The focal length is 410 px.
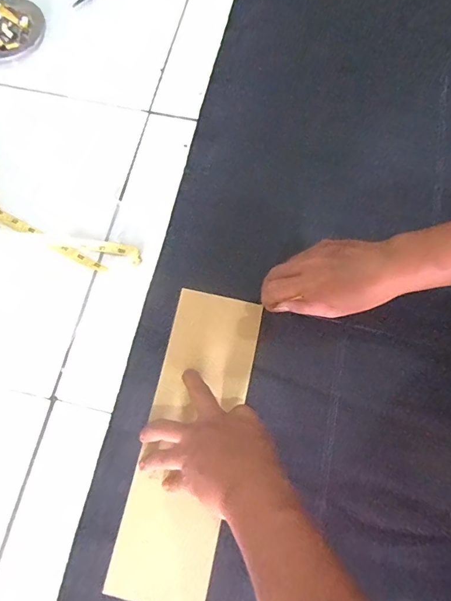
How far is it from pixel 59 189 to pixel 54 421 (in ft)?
0.949

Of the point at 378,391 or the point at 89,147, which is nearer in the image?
the point at 378,391

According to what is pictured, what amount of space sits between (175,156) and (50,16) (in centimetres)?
30.7

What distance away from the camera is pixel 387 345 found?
0.463m

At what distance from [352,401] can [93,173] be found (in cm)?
43.1

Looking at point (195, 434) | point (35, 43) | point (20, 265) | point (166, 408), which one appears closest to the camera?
point (195, 434)

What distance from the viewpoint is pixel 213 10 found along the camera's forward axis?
23.81 inches

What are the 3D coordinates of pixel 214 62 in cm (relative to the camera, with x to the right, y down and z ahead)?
(-1.6, -34.5, 57.6)

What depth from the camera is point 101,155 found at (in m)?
0.541

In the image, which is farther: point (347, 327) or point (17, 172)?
point (17, 172)

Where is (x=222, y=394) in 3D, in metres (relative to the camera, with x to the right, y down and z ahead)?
(-0.003, 0.104, 0.458)

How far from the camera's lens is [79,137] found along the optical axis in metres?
0.548

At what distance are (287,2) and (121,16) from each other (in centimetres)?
25.7

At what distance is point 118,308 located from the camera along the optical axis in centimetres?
48.7

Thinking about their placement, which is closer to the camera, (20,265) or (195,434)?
(195,434)

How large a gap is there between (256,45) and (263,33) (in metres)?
0.016

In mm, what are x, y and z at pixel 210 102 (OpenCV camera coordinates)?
(-21, -277, 558)

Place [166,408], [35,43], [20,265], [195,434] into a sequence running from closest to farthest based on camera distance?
1. [195,434]
2. [166,408]
3. [20,265]
4. [35,43]

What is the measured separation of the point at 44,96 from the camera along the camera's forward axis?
0.560 metres

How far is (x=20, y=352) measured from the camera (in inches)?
18.68

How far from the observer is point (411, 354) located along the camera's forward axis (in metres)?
0.462

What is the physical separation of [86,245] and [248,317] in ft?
0.724

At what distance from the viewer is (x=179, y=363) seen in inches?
18.55
